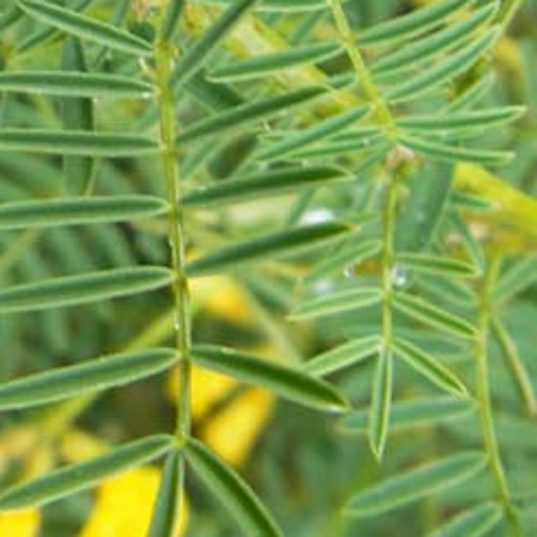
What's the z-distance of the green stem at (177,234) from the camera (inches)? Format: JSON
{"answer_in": 8.2}
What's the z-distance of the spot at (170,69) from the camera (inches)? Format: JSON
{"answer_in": 8.5}
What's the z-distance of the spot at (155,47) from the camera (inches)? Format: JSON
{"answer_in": 8.4}
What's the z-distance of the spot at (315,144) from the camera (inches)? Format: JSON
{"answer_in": 8.4}
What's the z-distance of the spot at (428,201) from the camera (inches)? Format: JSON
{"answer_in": 9.0}
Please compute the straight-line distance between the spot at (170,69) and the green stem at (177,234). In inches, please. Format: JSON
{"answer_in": 0.6}
